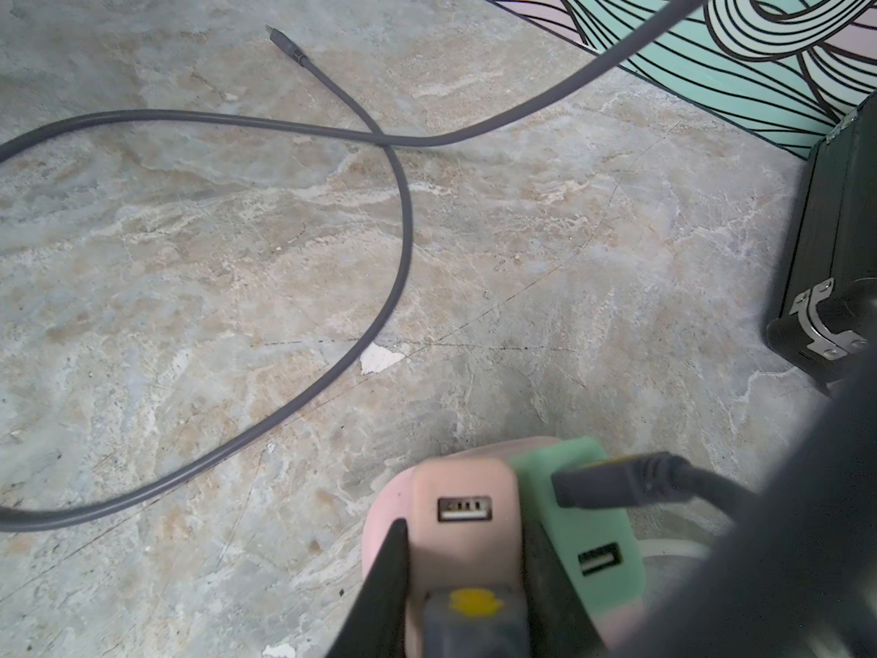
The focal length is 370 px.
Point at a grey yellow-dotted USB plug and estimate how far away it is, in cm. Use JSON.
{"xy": [471, 629], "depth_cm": 7.0}
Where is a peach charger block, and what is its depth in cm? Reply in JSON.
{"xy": [464, 485], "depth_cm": 9.1}
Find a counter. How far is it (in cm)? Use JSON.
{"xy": [148, 347], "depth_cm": 17.6}
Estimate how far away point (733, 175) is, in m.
0.302
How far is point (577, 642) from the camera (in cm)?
6.1
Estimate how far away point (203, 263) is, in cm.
19.7
